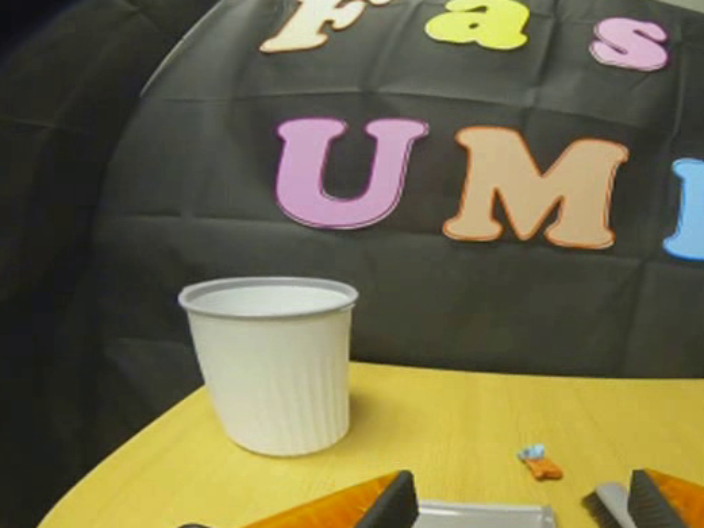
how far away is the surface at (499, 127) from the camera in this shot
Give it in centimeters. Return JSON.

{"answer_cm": 72.5}

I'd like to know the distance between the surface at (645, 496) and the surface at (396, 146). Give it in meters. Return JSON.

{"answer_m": 0.761}

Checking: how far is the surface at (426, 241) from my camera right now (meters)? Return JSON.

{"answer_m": 0.780}

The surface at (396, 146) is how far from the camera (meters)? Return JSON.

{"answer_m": 0.775}

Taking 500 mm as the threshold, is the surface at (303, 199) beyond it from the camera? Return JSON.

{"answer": true}

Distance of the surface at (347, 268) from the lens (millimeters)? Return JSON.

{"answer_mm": 828}

